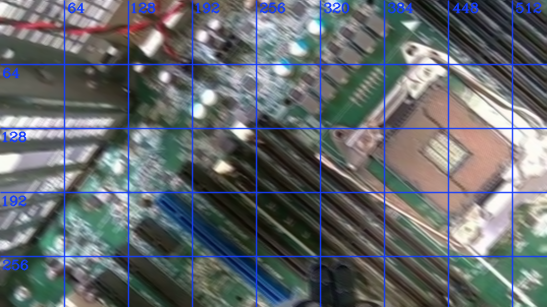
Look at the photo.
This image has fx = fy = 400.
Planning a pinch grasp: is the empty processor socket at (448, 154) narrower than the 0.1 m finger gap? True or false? True
